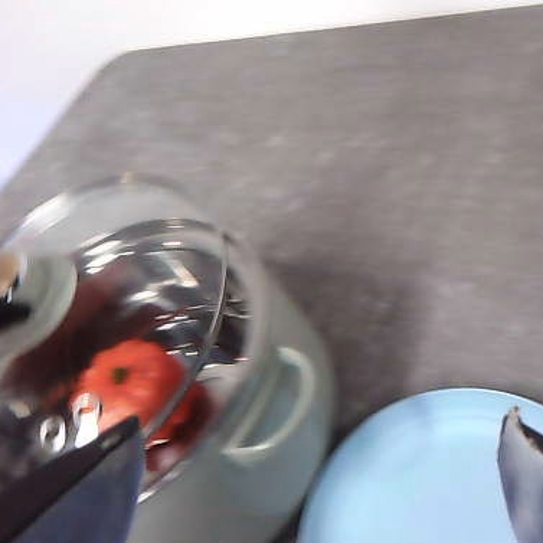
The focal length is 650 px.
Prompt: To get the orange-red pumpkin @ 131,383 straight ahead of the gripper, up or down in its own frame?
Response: down

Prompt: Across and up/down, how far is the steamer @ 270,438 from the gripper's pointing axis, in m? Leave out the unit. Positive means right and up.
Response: [-0.028, -0.120]

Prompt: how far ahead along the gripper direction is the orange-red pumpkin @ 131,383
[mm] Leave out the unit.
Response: 275

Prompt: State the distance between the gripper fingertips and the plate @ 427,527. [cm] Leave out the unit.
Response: 30.8

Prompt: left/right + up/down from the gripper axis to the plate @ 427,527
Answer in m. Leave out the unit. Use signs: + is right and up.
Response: [0.067, -0.207]

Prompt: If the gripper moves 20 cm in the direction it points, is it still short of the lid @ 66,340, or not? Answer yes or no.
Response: Yes

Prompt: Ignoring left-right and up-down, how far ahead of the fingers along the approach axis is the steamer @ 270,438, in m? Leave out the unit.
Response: 0.186

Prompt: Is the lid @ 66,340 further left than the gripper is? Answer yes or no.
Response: Yes

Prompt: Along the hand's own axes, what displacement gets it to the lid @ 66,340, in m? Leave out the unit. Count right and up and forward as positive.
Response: [-0.192, -0.129, 0.335]

